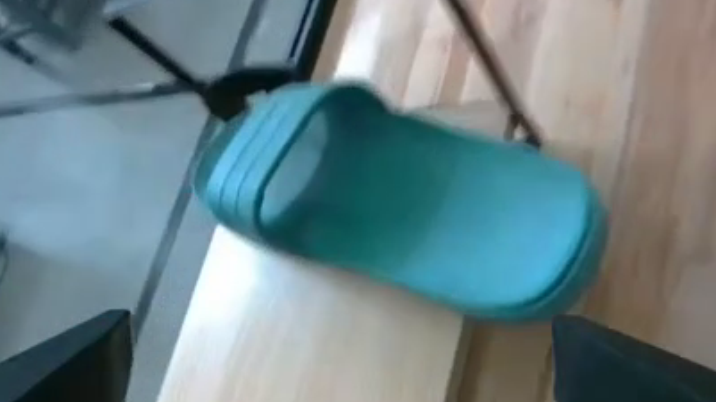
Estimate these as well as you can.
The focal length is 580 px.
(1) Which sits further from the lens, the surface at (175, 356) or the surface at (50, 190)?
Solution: surface at (50, 190)
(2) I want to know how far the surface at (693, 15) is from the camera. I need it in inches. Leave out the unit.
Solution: 13.4
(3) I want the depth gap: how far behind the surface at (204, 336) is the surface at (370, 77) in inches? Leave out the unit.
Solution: 3.5
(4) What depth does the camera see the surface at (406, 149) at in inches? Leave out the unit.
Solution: 11.9
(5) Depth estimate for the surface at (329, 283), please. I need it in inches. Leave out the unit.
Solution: 13.3
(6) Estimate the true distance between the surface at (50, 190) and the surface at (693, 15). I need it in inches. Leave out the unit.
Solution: 114.9
